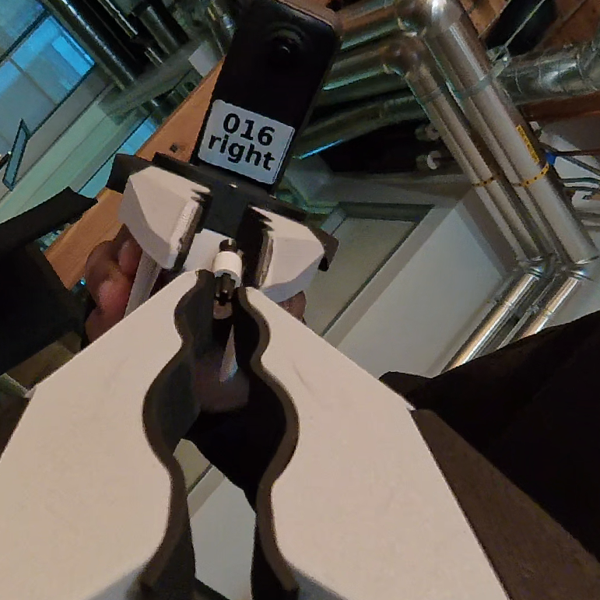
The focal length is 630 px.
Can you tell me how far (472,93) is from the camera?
2.73 m

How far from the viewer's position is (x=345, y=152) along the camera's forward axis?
4.46 m

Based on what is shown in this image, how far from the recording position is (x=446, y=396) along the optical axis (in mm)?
419

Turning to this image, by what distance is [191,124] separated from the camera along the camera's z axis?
9.521 feet

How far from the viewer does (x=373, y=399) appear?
0.318 ft
